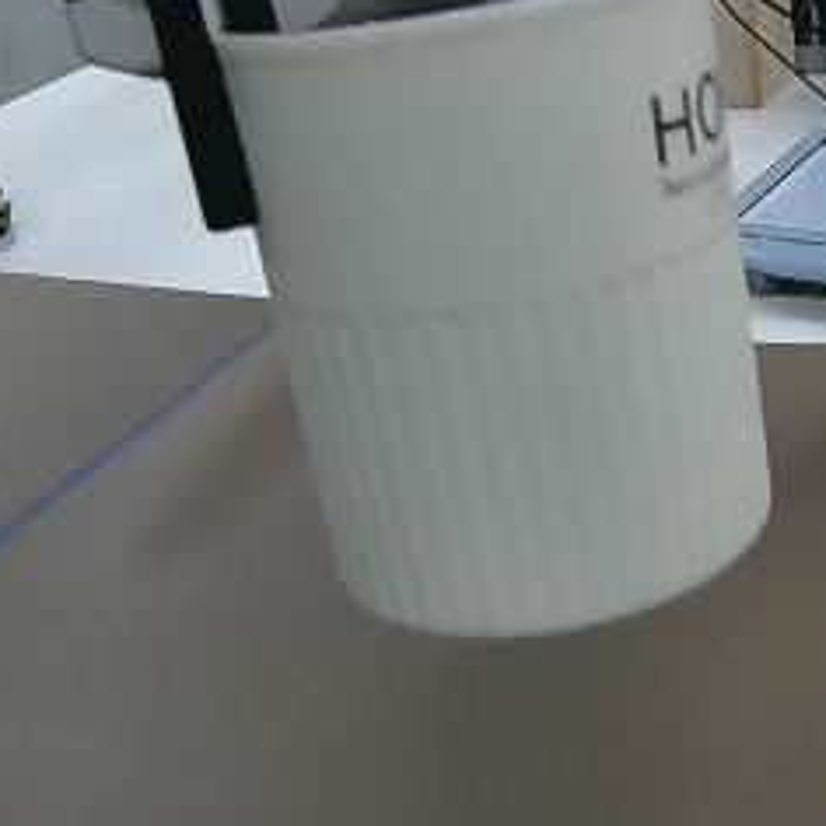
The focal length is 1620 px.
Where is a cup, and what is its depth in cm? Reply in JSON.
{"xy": [484, 152], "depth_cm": 23.6}
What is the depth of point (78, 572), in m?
0.653
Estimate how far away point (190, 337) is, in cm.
84.5
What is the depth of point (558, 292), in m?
0.245
